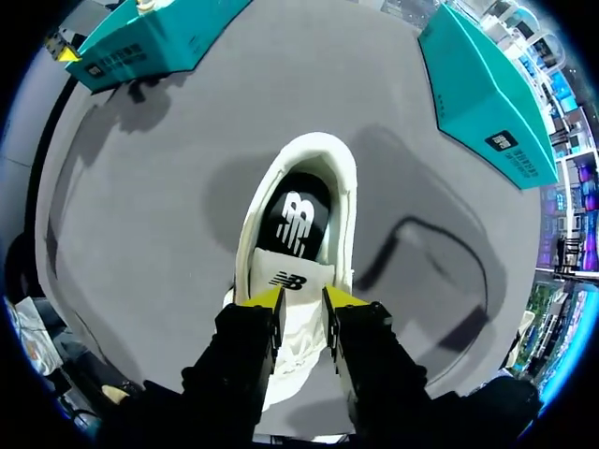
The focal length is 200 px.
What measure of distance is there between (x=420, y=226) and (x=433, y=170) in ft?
0.289

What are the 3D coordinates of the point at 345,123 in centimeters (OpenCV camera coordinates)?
(5.4, -11.9, 23.3)

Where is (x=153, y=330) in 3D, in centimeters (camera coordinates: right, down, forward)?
(-21.9, 16.7, 19.0)

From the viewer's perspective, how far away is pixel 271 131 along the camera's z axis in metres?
0.224

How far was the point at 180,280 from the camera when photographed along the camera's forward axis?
202mm

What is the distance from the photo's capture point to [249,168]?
0.718 feet

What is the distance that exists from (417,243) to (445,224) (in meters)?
0.063

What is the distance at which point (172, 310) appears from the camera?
7.78 inches

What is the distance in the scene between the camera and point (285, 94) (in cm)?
22.9

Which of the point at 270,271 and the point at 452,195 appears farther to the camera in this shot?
the point at 452,195

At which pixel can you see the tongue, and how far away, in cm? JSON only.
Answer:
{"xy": [285, 282], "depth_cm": 12.3}

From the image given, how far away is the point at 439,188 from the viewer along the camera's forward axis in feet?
0.789

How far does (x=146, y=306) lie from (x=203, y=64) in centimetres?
38.1

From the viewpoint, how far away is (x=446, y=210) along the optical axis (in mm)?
240

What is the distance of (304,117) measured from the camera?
228 mm

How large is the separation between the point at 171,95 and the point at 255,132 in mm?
168

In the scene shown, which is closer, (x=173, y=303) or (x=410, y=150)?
(x=173, y=303)

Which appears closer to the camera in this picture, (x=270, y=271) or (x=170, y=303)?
(x=270, y=271)
